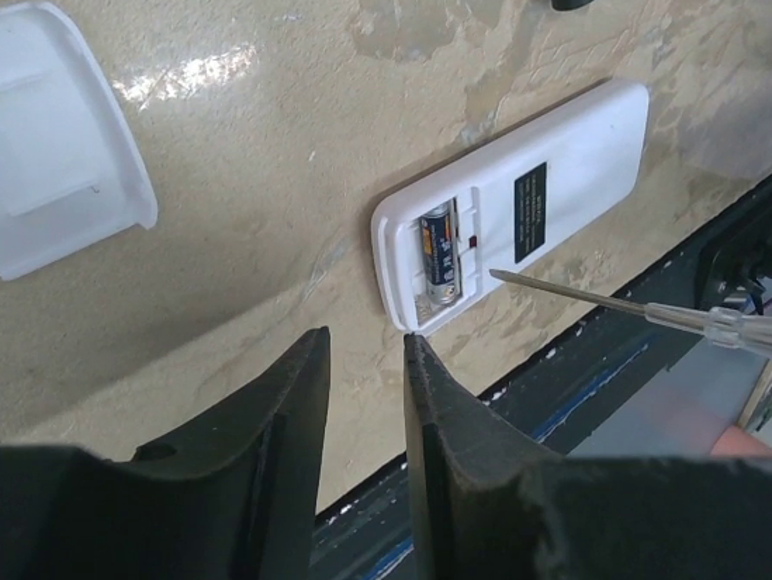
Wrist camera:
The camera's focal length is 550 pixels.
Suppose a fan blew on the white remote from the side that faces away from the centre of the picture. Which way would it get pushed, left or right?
left
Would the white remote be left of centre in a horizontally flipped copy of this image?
yes
